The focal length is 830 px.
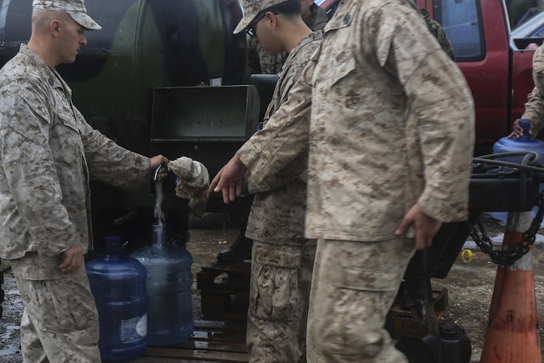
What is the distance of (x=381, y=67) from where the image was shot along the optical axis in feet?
8.59

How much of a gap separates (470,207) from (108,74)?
1753 mm

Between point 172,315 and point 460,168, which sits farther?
point 172,315

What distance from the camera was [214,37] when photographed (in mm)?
4505

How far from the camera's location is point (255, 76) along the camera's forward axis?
4.27 meters

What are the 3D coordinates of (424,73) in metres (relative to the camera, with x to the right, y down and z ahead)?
(0.45, -0.32, 2.48)

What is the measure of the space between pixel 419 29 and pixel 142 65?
5.53 feet

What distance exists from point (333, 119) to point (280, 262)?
853 millimetres

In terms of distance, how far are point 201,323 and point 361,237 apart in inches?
73.2

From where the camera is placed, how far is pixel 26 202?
3068mm

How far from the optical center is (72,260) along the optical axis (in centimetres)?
316

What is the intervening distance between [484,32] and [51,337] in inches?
200

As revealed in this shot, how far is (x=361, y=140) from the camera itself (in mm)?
2635

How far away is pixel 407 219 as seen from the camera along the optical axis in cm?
253

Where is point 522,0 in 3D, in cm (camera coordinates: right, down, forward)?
(429, -309, 1450)

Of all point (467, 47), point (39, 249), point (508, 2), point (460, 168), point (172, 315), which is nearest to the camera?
point (460, 168)

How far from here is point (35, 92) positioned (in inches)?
124

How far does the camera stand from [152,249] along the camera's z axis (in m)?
3.99

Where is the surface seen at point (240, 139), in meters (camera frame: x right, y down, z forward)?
(-0.14, -0.19, 3.77)

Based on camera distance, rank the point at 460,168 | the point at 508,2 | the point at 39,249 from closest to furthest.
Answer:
the point at 460,168
the point at 39,249
the point at 508,2

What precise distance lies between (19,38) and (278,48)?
1.33 m

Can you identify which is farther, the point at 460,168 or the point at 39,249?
the point at 39,249

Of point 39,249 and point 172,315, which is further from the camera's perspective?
point 172,315
